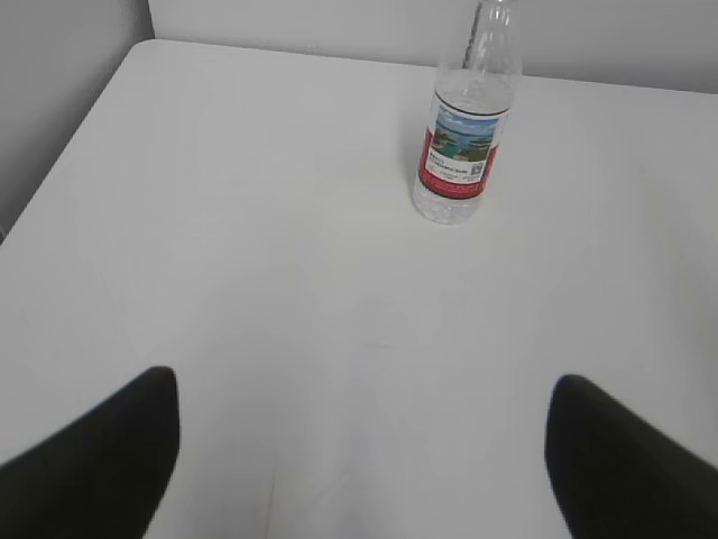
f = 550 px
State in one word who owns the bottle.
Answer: Unknown
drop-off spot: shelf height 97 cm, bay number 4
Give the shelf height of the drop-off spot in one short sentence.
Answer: The shelf height is 97 cm.
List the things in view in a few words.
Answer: Bottle, white table, two gripper fingers.
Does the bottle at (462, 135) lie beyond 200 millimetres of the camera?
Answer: yes
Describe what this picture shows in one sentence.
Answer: A clear plastic bottle with a colorful label stands near the far edge of a plain white table, with two dark gripper fingers in the foreground.
